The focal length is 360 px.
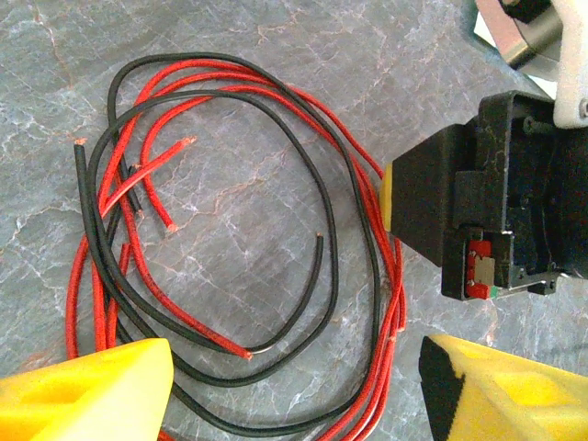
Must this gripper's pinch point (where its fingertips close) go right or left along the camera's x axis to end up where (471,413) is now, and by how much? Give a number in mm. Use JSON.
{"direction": "right", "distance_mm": 33}

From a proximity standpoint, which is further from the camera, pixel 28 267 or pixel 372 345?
pixel 372 345

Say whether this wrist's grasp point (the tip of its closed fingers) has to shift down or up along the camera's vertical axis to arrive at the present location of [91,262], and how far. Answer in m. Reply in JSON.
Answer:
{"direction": "up", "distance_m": 0.019}

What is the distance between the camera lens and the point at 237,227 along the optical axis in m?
0.168

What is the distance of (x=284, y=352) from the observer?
0.526ft

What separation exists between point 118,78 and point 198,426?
0.150m

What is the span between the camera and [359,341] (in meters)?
0.179

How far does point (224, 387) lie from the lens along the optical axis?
143 mm

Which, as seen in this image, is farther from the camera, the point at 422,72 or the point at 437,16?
the point at 437,16

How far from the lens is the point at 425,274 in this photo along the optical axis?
8.36 inches

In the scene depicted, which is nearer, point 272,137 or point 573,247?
point 573,247

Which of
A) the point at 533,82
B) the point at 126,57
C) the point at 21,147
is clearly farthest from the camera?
the point at 533,82

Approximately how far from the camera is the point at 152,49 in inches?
6.94

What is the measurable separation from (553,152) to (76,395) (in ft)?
0.482

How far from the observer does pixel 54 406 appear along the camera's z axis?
61mm

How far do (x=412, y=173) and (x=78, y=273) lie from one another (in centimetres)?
14.1

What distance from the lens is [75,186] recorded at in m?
0.143

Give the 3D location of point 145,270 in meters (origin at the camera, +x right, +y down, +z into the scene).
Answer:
(-0.055, 0.019, 0.138)

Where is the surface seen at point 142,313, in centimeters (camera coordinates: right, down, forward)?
(-5.7, 3.6, 13.9)

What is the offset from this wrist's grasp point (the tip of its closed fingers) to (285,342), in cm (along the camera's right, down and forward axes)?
(-0.3, 2.0, 6.8)

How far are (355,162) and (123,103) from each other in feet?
0.407

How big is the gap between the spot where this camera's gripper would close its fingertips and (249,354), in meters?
0.046

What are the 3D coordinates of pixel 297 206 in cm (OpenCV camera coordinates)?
(0.4, -0.8, 18.7)

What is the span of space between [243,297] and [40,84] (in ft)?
0.403

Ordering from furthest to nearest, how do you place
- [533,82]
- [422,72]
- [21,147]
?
[533,82] > [422,72] > [21,147]

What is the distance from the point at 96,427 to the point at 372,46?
26.7 cm

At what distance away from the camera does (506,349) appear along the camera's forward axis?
22.4cm
